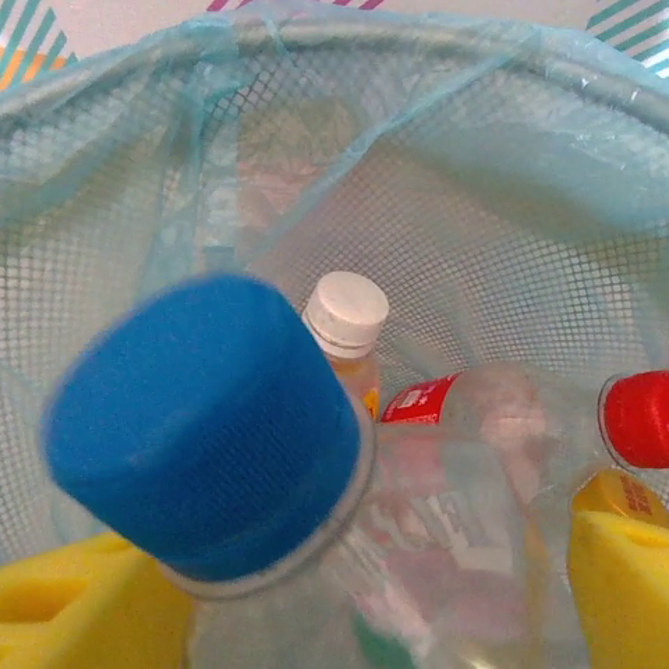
Input: If the bottle at (554, 431) were shoved straight away from the white cap at (346, 310), which way would it slide in the camera's view, left or right?
Output: right
Input: Which sideways nudge to the white cap at (346, 310) is the risky one with the bottle at (554, 431) nearby, left or right from the camera's view?
Output: right
